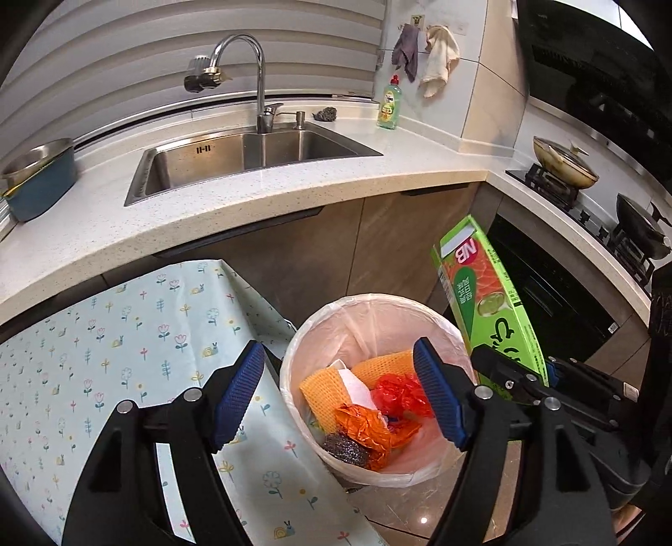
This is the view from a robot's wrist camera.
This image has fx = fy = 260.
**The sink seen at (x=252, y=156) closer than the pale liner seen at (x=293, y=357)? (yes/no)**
no

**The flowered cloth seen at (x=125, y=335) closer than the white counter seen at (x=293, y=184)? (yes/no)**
yes

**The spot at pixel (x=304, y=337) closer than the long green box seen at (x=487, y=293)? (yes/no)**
no

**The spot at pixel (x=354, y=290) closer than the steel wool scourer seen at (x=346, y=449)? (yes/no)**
no

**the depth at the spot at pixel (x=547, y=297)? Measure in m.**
0.634

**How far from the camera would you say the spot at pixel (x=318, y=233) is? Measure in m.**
0.495

